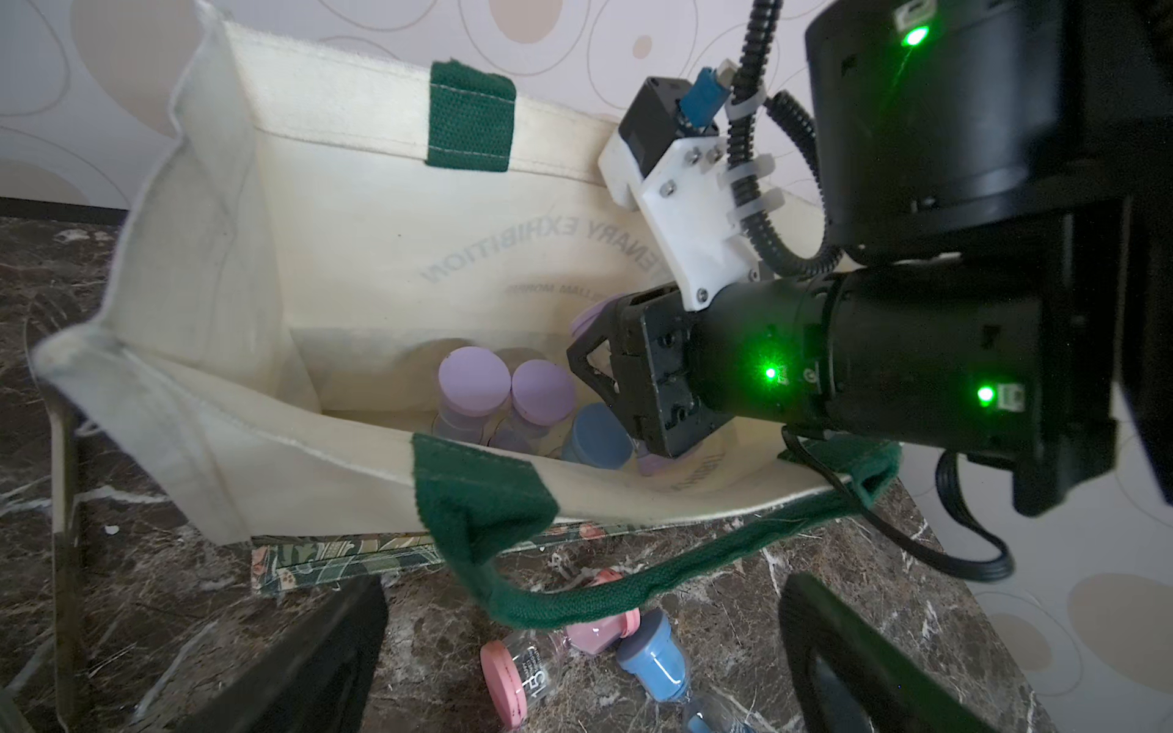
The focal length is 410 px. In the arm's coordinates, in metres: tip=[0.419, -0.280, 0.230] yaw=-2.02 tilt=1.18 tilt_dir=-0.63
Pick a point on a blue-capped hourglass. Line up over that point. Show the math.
Blue-capped hourglass: at (597, 435)
Spot straight below the gripper: (437, 669)
Offset right in the image ≈ 0.061 m
Offset up in the image ≈ 0.111 m
Image right, in the arm's axes = (cos(yaw), sin(yaw)) = (cos(-2.02), sin(-2.02)) = (-0.434, -0.901)
Image up, in the arm's axes = (-sin(yaw), cos(yaw)) = (0.901, -0.434)
Move = offset right × image right + offset up × image up = 0.061 × (-0.434, -0.901) + 0.111 × (0.901, -0.434) = (0.074, -0.103) m
Target = tip + move = (0.419, -0.280) + (0.074, -0.103) = (0.493, -0.383) m
Length of the move = √(0.074² + (-0.103)²) = 0.127 m
Lined up already (within 0.02 m)? 0.127 ≥ 0.02, so no
